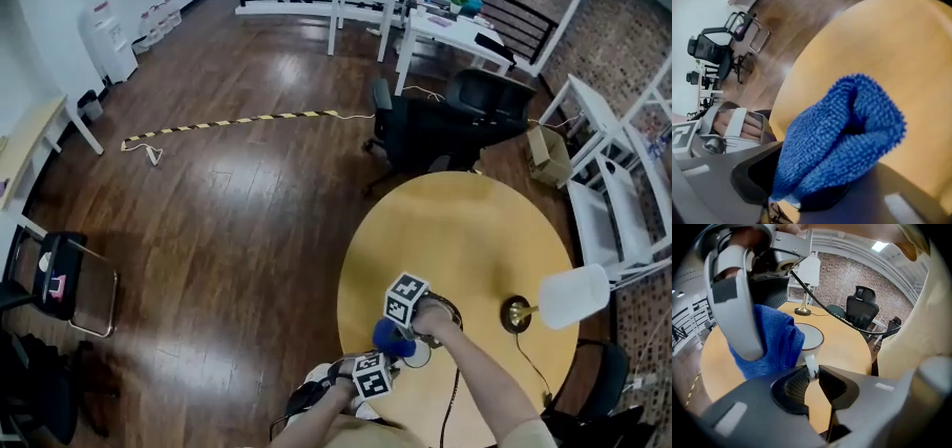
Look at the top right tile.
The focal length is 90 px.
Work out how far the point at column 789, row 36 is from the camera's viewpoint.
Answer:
About 99.7 centimeters.
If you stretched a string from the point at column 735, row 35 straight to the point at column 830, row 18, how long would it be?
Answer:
About 137.6 centimeters.
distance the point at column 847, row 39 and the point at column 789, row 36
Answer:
About 130.7 centimeters.
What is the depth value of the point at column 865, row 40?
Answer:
About 14.0 centimeters.
